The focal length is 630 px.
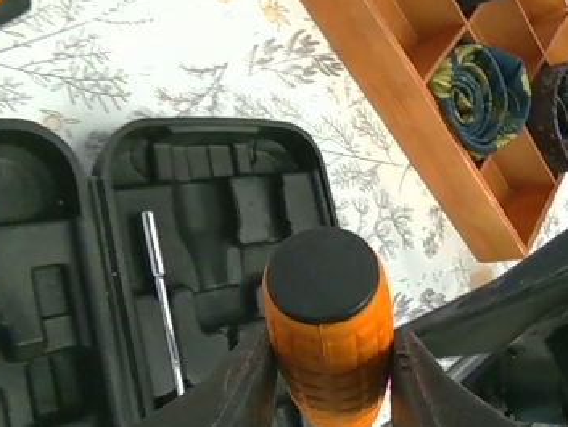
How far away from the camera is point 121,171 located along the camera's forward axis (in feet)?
1.12

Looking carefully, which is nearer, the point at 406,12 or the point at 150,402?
the point at 150,402

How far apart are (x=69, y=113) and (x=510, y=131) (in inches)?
12.73

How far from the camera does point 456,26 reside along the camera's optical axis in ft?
1.60

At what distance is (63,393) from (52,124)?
134 mm

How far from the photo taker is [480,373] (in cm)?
50.5

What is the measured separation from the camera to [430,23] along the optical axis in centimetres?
50.1

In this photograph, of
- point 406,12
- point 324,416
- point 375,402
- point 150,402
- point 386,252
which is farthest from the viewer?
point 406,12

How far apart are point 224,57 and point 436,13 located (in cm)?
19.1

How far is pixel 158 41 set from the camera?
37.5 centimetres

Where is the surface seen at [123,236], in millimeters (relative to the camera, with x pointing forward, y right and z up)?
(326, -80, -12)

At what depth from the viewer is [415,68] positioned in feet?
1.55

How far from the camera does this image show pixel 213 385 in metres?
0.10

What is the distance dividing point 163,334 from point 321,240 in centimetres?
22.2

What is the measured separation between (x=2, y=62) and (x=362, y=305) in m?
0.27

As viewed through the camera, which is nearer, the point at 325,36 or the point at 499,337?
the point at 499,337

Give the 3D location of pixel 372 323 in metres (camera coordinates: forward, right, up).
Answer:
(0.116, 0.017, -0.021)

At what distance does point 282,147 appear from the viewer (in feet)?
1.31

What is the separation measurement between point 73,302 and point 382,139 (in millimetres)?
269

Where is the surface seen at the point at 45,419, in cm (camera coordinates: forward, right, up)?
(29.7, -11.1, -9.7)

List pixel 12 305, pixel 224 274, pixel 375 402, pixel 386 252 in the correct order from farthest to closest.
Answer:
pixel 386 252, pixel 224 274, pixel 12 305, pixel 375 402

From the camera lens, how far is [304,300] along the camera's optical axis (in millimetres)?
113

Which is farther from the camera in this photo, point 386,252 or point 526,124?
point 526,124
